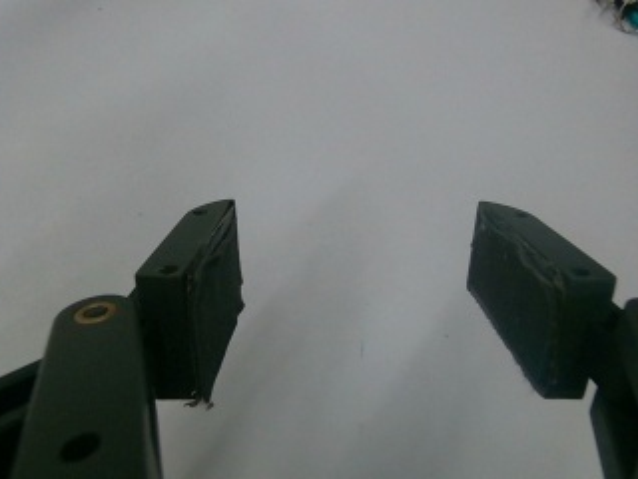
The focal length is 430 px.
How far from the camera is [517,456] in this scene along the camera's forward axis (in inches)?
5.61

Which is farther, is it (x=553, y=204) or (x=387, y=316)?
(x=553, y=204)

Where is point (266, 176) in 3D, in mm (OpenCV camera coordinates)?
(-20, -24, 167)

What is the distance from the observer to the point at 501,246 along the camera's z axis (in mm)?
95

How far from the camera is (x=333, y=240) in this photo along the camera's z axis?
161 mm

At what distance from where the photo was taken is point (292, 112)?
0.179 meters

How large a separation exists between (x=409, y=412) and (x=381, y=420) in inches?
0.39

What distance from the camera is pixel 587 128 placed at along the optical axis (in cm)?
19.6

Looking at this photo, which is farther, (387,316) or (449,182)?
(449,182)

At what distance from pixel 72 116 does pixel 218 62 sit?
61mm

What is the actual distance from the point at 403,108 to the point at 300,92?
0.045 m

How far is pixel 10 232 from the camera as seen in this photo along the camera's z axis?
148mm

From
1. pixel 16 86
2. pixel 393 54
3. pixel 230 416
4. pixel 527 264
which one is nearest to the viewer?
pixel 527 264

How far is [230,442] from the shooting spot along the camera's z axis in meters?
0.134

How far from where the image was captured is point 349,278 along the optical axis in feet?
0.515

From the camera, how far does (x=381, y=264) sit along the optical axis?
0.160 meters

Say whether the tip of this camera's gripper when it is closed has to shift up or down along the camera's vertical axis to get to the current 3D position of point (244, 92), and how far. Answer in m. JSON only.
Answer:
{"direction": "up", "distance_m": 0.056}

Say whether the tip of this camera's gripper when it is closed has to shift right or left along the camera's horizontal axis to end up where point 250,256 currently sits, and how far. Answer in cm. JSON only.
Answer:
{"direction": "left", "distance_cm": 3.2}

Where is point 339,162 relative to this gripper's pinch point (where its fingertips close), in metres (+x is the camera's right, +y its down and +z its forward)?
(0.001, -0.026, 0.066)

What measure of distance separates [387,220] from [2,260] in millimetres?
134

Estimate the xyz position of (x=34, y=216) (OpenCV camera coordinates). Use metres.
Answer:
(-0.098, -0.008, 0.151)

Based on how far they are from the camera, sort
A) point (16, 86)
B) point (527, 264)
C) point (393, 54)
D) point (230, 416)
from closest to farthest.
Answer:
point (527, 264), point (230, 416), point (16, 86), point (393, 54)

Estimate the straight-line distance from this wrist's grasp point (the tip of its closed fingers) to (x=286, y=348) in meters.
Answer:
0.059

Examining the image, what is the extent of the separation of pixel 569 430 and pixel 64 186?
19.8cm

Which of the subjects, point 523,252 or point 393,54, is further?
point 393,54

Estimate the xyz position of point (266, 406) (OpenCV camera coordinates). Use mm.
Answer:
(-17, 53, 139)

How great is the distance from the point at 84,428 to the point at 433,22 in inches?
8.54
